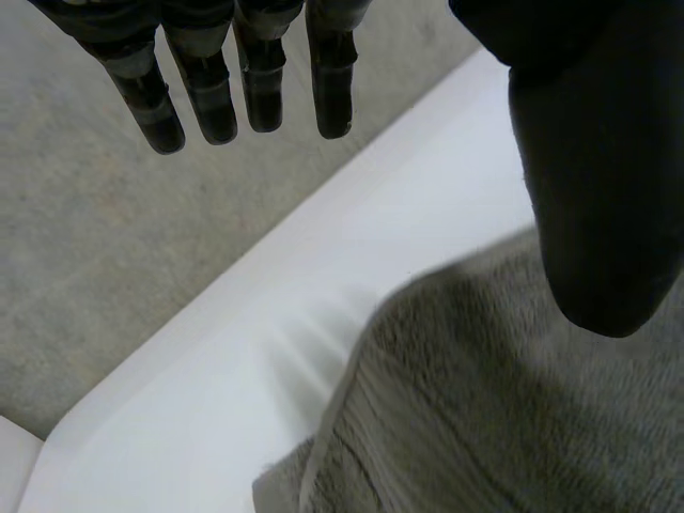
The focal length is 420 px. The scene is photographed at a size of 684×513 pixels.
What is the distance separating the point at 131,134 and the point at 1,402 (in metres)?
0.363

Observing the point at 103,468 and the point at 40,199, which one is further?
the point at 40,199

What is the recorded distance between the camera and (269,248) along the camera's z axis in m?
0.543

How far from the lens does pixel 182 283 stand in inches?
22.36

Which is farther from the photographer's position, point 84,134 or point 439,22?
point 439,22

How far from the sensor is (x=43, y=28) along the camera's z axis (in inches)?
17.88

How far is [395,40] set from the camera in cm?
63.0

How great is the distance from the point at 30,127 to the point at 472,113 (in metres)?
0.498

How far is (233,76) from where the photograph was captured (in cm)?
54.3

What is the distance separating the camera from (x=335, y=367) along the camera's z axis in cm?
27.6

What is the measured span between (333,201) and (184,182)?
198 millimetres

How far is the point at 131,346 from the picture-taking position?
1.822 ft

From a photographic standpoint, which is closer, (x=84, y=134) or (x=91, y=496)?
(x=91, y=496)

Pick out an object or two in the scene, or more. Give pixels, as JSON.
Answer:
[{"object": "towel", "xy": [502, 406]}]

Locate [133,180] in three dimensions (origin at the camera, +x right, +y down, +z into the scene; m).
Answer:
(-0.261, -0.100, 0.519)

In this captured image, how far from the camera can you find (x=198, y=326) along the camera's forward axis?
1.586 ft

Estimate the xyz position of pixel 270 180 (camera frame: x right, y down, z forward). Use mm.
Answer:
(-102, -113, 591)

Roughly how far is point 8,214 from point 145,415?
0.954ft
